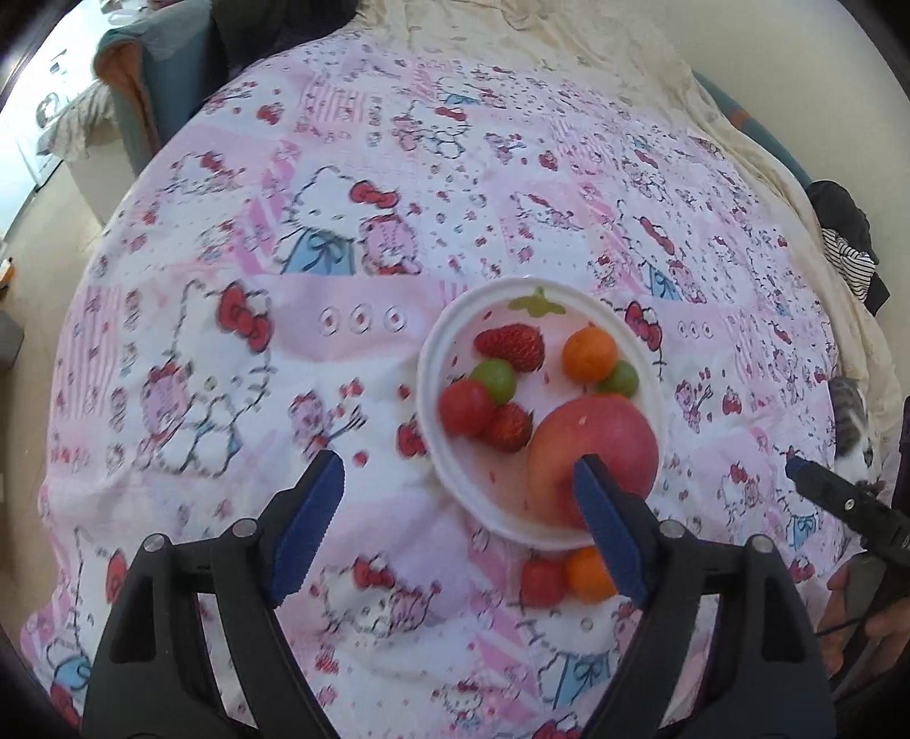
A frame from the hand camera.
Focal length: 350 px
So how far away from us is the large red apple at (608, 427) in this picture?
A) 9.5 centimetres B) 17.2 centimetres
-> B)
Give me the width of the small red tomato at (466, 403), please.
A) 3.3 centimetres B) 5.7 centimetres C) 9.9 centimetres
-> A)
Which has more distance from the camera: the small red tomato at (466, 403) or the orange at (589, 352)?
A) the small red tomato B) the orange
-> B)
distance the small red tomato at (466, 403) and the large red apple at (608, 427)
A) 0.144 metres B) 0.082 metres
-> B)
